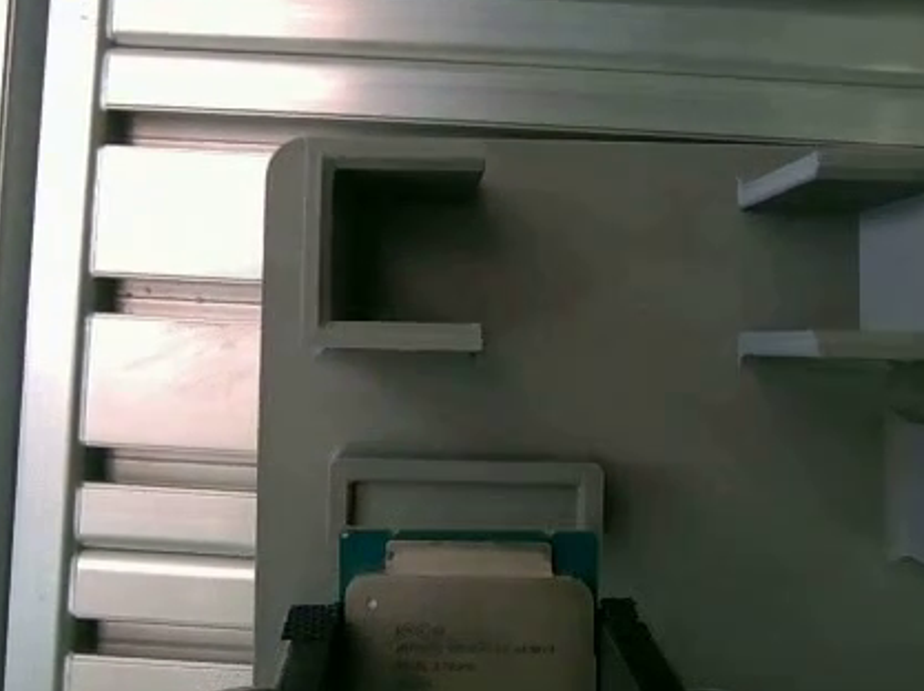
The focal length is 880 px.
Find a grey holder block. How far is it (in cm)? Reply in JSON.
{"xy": [920, 209], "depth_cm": 17.4}
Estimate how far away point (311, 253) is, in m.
0.161
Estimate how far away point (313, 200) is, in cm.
16.2
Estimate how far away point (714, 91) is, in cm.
20.7
